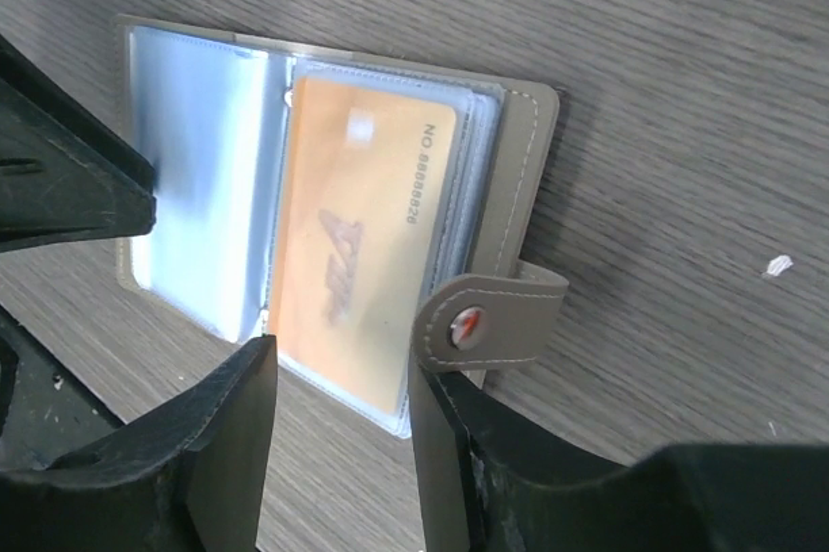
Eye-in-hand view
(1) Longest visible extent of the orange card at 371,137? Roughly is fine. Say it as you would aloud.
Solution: Nine centimetres
